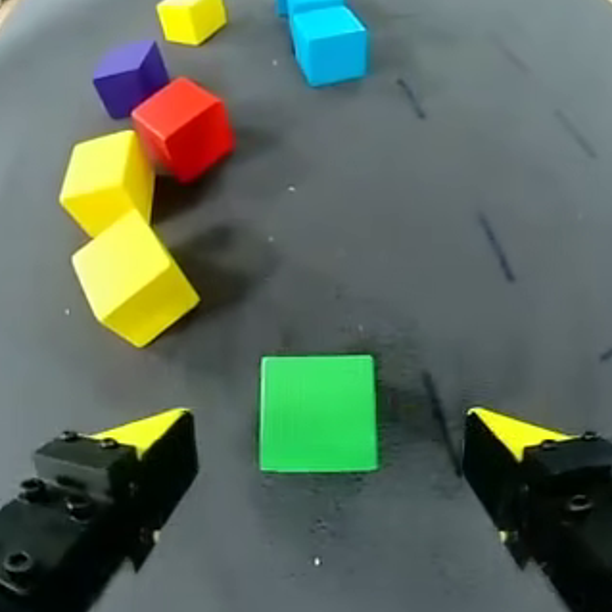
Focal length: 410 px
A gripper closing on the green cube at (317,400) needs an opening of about 0.03 m.
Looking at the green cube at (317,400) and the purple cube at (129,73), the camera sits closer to the green cube.
